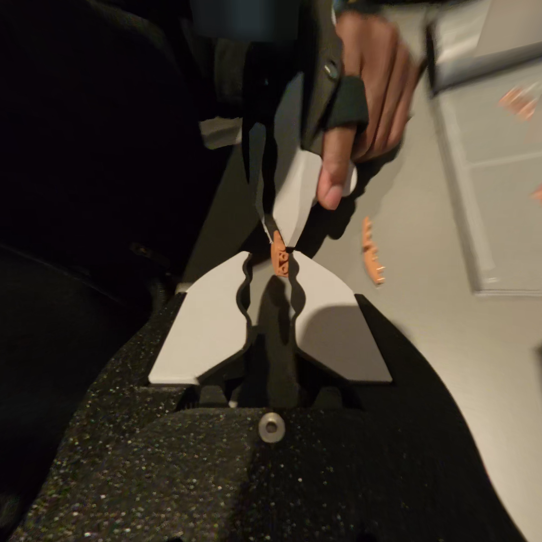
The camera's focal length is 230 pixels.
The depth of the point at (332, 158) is 12.7cm.
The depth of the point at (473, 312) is 13.0cm.
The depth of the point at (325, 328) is 7.9cm.
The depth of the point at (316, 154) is 12.4cm.
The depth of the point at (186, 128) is 23.9cm.
